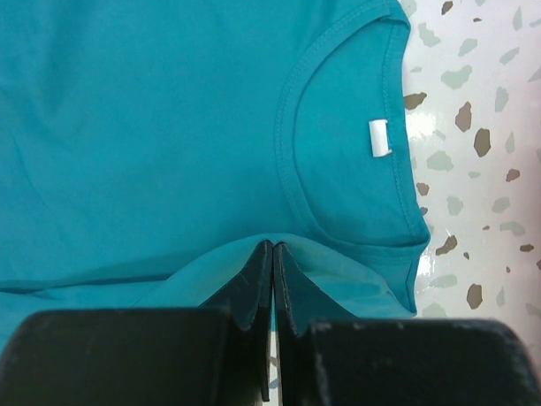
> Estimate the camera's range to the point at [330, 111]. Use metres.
I'd say 0.255 metres.
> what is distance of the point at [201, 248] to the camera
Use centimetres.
The point at [201, 248] sits about 27.1 centimetres away.
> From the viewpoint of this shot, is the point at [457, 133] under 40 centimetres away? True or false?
True.
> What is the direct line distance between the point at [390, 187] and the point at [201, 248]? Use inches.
5.9 inches
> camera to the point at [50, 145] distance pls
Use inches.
Depth: 10.5 inches.
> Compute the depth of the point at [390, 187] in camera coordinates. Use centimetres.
That's 25.8 centimetres.
